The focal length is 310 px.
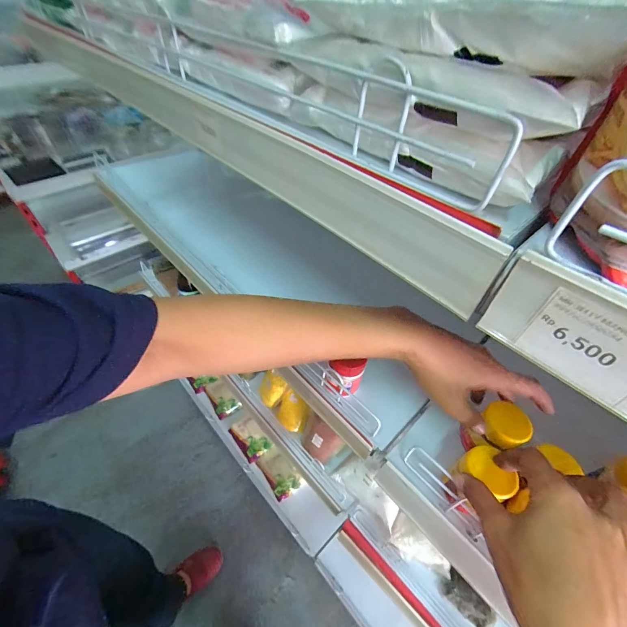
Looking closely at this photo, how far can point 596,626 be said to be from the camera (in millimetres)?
155

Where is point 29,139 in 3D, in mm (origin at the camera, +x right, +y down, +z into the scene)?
(-1207, -738, 1326)

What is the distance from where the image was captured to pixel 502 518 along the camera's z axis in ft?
0.691

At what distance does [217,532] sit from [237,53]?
1.323 metres

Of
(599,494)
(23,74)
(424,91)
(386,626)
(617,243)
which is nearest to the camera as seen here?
(617,243)

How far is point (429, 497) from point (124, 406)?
1.447 metres

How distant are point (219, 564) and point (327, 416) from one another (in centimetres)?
101.0

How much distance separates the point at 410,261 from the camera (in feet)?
0.582

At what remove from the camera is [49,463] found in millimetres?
1215

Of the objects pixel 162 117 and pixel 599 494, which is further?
pixel 162 117

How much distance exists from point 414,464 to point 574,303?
262mm

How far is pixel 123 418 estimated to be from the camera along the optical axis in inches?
53.32

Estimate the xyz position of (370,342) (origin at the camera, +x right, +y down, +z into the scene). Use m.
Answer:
(0.049, 0.025, 0.268)

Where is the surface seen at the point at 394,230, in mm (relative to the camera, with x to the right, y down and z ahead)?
(46, -47, 177)

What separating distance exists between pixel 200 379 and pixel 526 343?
52.22 inches

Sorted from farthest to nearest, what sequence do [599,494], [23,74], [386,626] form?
[23,74], [386,626], [599,494]

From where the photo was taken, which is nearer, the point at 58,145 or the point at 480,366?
the point at 480,366

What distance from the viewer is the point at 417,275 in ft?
0.584

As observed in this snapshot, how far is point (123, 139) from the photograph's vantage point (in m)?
1.241

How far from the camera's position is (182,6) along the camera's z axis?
22.8 centimetres

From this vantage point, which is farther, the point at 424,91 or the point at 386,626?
the point at 386,626

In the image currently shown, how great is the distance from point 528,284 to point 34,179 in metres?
1.619

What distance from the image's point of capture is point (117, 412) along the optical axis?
136.8cm
